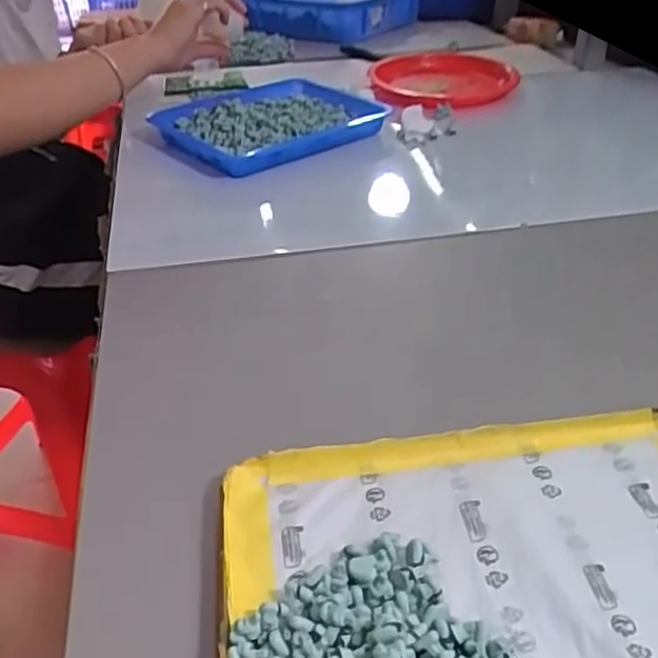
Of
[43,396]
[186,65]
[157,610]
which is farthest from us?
[43,396]

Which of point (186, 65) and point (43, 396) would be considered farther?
point (43, 396)

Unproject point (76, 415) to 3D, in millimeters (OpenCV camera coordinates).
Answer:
(-371, 127, 1045)

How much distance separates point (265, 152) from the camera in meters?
0.67

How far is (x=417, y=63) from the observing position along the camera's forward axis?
95.2cm

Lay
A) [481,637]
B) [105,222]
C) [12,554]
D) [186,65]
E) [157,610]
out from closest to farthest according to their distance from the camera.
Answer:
[481,637]
[105,222]
[157,610]
[186,65]
[12,554]

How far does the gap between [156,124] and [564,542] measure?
1.960 feet

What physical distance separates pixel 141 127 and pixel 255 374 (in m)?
0.32

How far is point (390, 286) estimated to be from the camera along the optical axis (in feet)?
1.92

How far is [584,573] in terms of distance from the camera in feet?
1.00

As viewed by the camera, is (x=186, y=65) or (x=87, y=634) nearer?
(x=87, y=634)

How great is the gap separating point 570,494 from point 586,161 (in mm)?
1088

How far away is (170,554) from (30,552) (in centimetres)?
64.8

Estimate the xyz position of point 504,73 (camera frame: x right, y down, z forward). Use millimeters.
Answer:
(215, -313, 874)

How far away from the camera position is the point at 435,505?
33.6 cm

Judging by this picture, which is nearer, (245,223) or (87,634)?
(245,223)

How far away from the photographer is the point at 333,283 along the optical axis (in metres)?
0.57

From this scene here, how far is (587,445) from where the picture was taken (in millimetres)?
367

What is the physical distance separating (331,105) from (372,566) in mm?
610

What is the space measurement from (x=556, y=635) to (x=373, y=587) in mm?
74

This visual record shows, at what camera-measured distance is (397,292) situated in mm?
590

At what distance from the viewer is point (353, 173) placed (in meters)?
0.75

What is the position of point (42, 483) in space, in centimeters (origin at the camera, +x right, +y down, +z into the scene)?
(-56.9, 30.8, 141.4)
